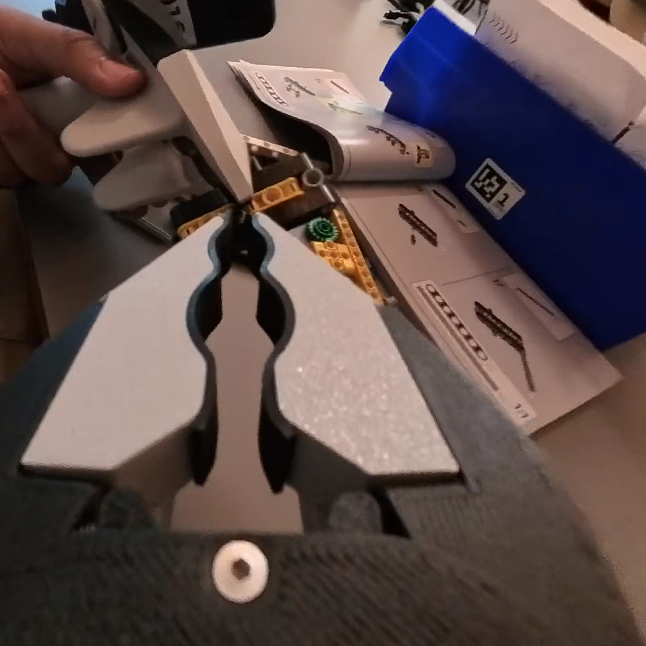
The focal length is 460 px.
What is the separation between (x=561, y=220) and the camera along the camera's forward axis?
0.337 metres

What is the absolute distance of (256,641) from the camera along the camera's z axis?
0.162ft

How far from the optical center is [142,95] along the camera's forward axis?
0.157m

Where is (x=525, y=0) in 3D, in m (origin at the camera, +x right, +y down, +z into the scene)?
(0.132, -0.218, 0.305)

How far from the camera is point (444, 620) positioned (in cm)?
5.4

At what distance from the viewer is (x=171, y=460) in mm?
69

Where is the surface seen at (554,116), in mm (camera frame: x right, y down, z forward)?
(147, -139, 315)

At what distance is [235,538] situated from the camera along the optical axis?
0.057 meters

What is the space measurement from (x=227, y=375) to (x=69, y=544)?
0.535 ft

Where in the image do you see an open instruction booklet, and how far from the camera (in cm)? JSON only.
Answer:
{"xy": [464, 289], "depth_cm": 32.2}

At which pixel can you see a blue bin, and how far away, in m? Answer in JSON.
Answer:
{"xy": [552, 184], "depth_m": 0.332}

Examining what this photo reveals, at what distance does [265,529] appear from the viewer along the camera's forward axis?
0.616 ft

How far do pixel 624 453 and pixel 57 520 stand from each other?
0.317 meters

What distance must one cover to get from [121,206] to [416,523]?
6.36 inches

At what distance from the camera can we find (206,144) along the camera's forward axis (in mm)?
144

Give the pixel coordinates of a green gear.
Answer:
(322,231)
